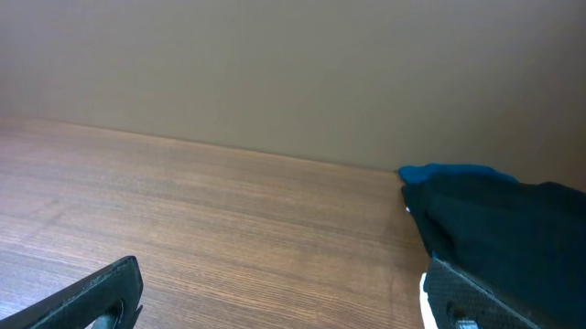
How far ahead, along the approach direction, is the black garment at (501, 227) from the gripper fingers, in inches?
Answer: ~7.4 in
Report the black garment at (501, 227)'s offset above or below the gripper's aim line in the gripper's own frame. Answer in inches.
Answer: 4.7 in down
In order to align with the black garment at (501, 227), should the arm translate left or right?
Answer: right
